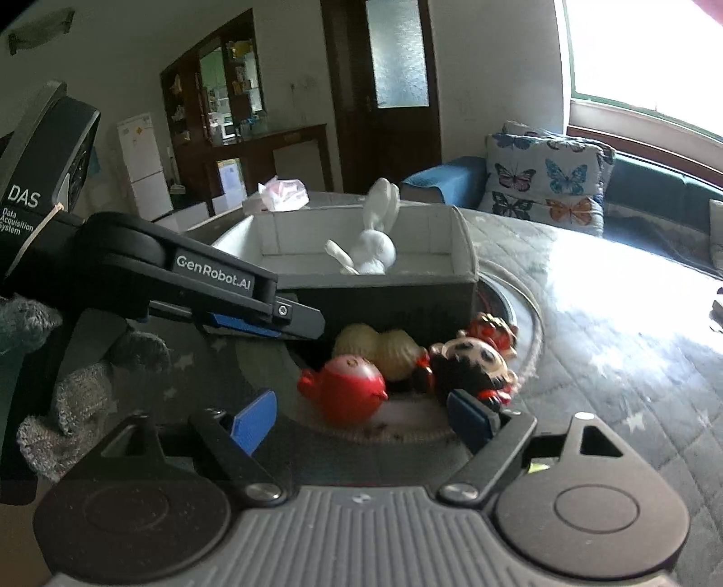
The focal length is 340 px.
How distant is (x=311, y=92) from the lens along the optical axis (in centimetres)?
222.9

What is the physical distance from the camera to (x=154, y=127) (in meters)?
3.347

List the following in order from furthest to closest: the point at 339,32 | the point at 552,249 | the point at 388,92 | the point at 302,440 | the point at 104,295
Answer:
the point at 388,92
the point at 339,32
the point at 552,249
the point at 302,440
the point at 104,295

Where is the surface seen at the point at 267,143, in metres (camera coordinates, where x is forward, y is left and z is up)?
(2.109, 0.656, 1.199)

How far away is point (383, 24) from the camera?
186.1 centimetres

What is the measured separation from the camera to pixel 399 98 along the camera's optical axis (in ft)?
7.277

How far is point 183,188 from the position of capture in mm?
3821

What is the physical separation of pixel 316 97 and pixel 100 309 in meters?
2.718

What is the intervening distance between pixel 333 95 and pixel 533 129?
4.945 feet

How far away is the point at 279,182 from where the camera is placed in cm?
64.0

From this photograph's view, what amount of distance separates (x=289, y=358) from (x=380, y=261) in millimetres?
140

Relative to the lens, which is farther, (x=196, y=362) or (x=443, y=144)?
(x=443, y=144)

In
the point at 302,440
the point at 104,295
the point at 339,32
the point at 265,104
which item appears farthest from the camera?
the point at 265,104

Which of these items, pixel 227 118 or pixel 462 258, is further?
pixel 227 118

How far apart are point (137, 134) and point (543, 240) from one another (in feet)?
14.710

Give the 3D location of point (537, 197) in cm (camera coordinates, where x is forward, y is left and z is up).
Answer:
(132.0, -81.1, 52.7)

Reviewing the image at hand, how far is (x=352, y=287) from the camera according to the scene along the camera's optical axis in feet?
0.860

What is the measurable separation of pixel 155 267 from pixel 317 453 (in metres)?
0.167

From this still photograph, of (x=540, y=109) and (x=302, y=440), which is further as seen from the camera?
(x=540, y=109)

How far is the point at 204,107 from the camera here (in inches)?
133.51

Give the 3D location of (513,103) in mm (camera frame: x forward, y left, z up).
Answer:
(1481, -865, 1183)

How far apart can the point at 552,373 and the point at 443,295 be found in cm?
11.7

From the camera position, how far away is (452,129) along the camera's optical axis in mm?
1796
